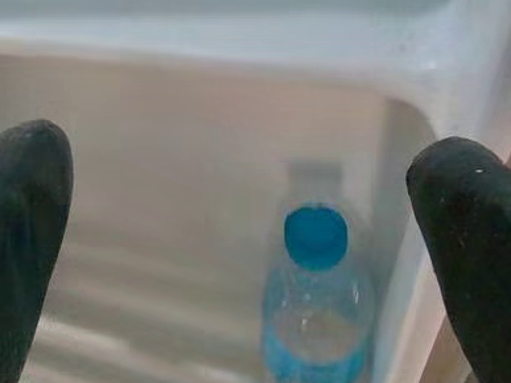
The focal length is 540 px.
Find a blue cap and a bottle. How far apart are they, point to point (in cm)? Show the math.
Blue cap: pixel (314, 227), depth ≈ 25.1 cm
Bottle: pixel (317, 296), depth ≈ 25.7 cm
Difference in the image plane ≈ 3.4 cm
Depth difference = 25.7 - 25.1 = 0.6 cm
Distance = √(difference in the image plane² + depth difference²) = √(3.4² + 0.6²) = 3.5 cm
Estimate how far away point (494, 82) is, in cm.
13.1
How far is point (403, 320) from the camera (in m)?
0.222
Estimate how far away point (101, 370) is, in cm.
34.4
